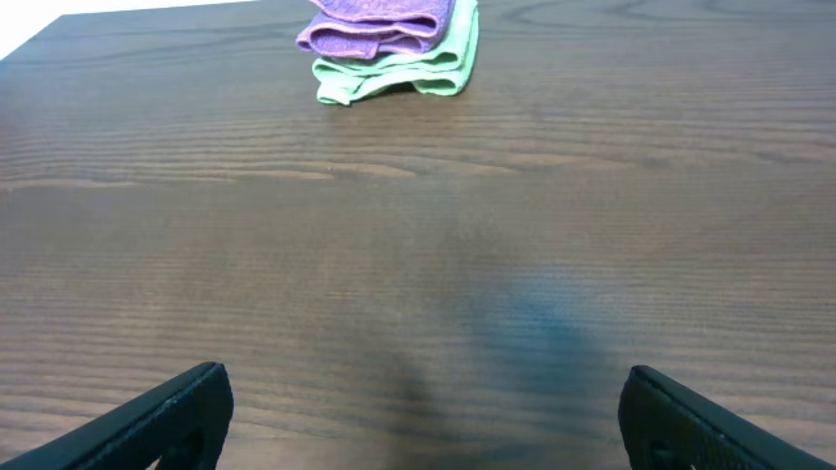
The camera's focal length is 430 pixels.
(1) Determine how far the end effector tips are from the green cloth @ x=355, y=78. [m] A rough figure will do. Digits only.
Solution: 0.32
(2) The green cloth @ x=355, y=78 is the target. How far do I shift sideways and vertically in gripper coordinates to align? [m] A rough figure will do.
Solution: 0.06 to the left, 0.03 up
